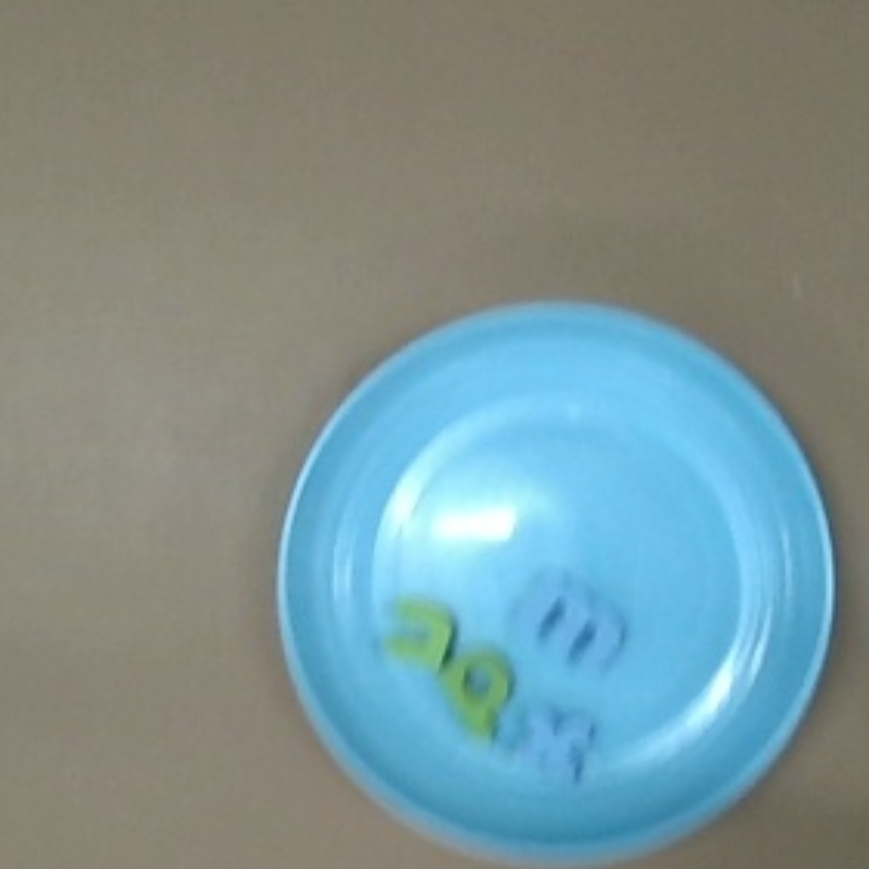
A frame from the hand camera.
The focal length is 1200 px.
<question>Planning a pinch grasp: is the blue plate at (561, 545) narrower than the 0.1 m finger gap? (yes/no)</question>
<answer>No</answer>
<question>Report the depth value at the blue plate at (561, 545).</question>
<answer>45.0 cm</answer>
